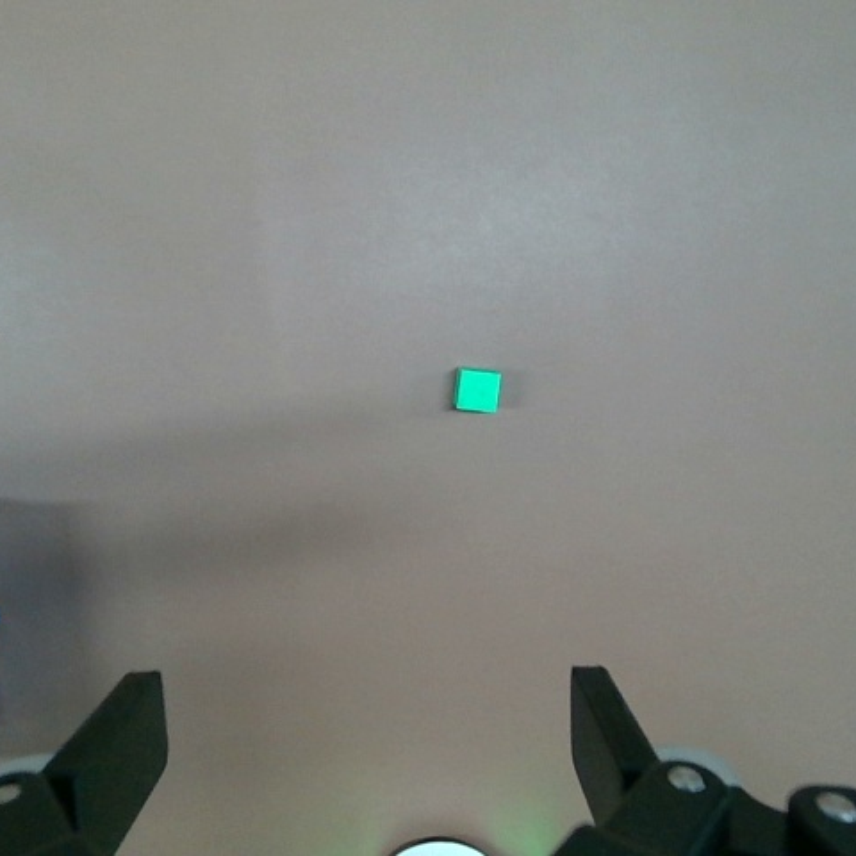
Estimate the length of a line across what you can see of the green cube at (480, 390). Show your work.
True span ≈ 3.9 cm
Endpoints: (454, 388), (499, 392)
Span in the image = √((499 − 454)² + (392 − 388)²) = 45 px
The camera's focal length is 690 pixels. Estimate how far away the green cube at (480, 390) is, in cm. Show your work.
Distance from the camera = focal length × true span ÷ span in the image = 690 × 3.9 ÷ 45 = 59.8 cm
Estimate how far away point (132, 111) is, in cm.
58.6
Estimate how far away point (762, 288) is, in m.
0.63
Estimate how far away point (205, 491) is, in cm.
65.4
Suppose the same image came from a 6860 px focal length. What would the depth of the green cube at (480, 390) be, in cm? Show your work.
Distance from the camera = focal length × true span ÷ span in the image = 6860 × 3.9 ÷ 45 = 594.5 cm
